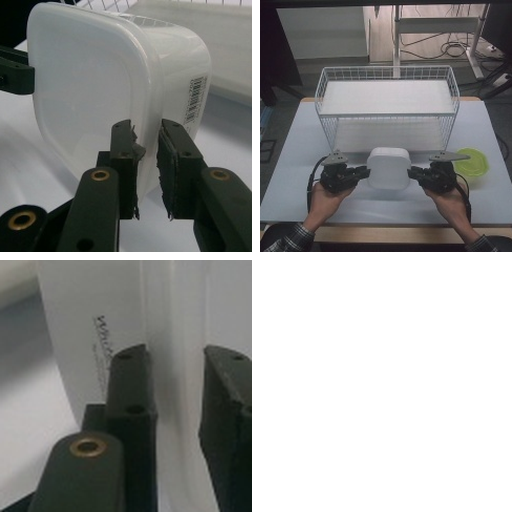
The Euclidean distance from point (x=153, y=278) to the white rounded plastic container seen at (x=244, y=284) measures 5.3 cm.
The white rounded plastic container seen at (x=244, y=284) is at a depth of 14.6 cm.
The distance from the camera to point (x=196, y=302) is 10.9 cm.
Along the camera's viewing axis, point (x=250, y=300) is 15.2 cm out.
